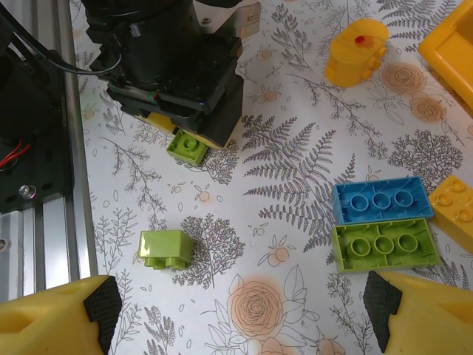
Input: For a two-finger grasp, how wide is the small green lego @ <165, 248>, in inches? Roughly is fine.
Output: I'd say 1 in.
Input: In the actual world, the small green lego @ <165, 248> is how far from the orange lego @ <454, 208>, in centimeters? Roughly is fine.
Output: Approximately 21 cm.
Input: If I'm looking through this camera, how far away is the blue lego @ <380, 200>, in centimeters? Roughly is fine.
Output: The depth is 21 cm.
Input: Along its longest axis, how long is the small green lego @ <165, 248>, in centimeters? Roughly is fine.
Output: That's around 4 cm.
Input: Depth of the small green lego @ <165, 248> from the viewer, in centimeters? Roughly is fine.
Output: The small green lego @ <165, 248> sits about 20 cm away.
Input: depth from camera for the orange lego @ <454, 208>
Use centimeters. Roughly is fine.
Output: Maybe 20 cm.
